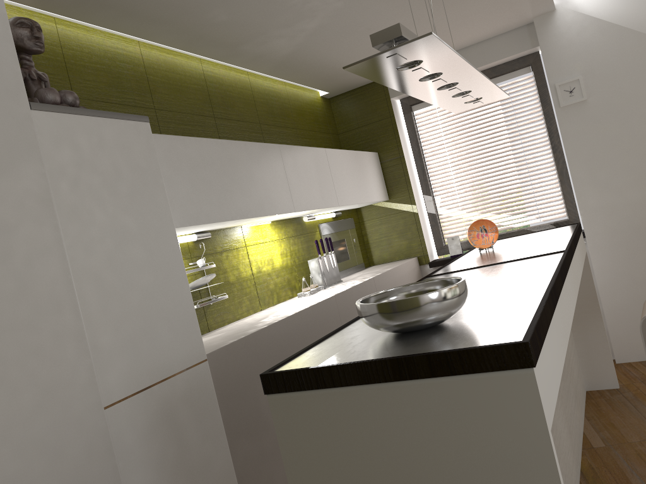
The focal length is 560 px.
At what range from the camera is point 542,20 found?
4.16m

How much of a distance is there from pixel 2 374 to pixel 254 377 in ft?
3.83

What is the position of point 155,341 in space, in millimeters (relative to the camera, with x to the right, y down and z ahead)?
(-616, 368, 2058)

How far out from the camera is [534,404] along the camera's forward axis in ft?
3.70

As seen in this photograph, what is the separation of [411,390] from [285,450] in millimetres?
392

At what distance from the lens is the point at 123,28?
2.74 metres

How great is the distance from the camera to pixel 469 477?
1205mm

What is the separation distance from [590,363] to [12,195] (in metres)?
3.58

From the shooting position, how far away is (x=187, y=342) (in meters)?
2.20

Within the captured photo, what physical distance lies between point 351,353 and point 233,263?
2.02 m

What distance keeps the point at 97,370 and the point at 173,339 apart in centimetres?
36

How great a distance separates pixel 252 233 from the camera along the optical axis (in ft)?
11.7

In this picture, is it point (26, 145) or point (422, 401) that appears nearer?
point (422, 401)

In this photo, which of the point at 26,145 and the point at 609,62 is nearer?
the point at 26,145

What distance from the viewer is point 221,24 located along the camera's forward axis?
9.74 feet

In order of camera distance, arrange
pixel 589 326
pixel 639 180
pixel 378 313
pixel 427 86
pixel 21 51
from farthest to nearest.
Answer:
pixel 639 180
pixel 589 326
pixel 427 86
pixel 21 51
pixel 378 313

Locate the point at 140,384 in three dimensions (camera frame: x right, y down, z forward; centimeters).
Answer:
(-64, 50, 196)

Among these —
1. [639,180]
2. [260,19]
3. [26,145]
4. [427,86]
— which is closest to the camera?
[26,145]

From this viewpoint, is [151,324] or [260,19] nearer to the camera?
[151,324]

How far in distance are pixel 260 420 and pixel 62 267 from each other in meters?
1.16

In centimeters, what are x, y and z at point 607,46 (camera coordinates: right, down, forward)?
(203, -140, 400)

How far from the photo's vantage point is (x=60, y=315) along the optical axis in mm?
1739

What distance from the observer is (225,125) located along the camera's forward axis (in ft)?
11.7
